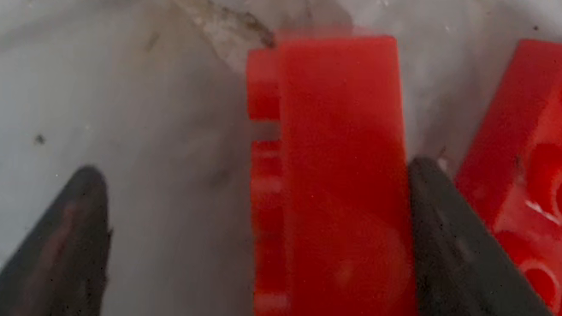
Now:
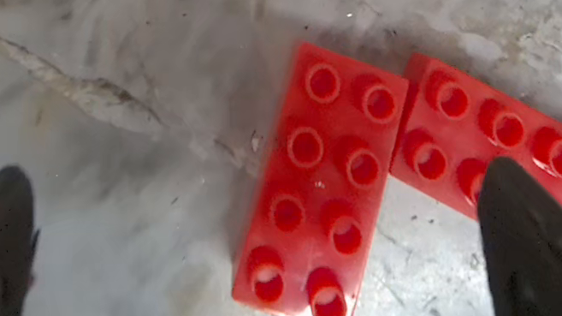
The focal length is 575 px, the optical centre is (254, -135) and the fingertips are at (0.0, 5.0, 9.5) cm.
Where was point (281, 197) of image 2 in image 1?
[531, 262]
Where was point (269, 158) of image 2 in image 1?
[496, 197]
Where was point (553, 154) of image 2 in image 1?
out of view
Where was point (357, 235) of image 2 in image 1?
out of view
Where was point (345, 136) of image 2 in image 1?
out of view
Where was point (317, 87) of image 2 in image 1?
out of view
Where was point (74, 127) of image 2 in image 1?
[199, 70]
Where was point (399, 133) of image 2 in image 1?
out of view
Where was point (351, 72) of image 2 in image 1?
out of view
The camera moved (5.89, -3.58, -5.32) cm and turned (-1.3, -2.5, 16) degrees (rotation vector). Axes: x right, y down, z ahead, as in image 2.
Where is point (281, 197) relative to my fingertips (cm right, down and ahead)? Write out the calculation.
In image 1: (531, 262)
Lens distortion: small
Corrected for the turn = (531, 262) rotated by (1.3, 2.5, -16) degrees = (657, 158)
Shift in x = 657 - 281 = 376 px
Pixels from centre = 657 - 254 = 403 px
Depth = (focal length * move right - pixels from centre * move ahead) / shift = (575 * 5.89 - 403 * (-5.32)) / 376 = (3386.75 - (-2143.96)) / 376 = 5530.71 / 376 = 14.7 cm
Right of the camera ≈ 0.7 cm
Down from the camera ≈ 7.9 cm
From the fingertips = (right, down, depth) - fingertips = (0.7, 7.9, 14.7) - (0.0, 5.0, 9.5) = (0.7, 2.9, 5.2) cm
If I closed now, would that point be between the fingertips? no
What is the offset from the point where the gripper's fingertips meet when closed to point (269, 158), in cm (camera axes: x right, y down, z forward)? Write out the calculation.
In image 1: (496, 197)
Lens distortion: small
Corrected for the turn = (496, 197) rotated by (1.3, 2.5, -16) degrees = (605, 104)
Shift in x = 605 - 269 = 336 px
Pixels from centre = 605 - 254 = 351 px
Depth = (focal length * move right - pixels from centre * move ahead) / shift = (575 * 5.89 - 351 * (-5.32)) / 336 = (3386.75 - (-1867.32)) / 336 = 5254.07 / 336 = 15.6 cm
Right of the camera ≈ 0.4 cm
Down from the camera ≈ 7.5 cm
From the fingertips = (right, down, depth) - fingertips = (0.4, 7.5, 15.6) - (0.0, 5.0, 9.5) = (0.4, 2.5, 6.1) cm
If I closed now, would that point be between the fingertips? no
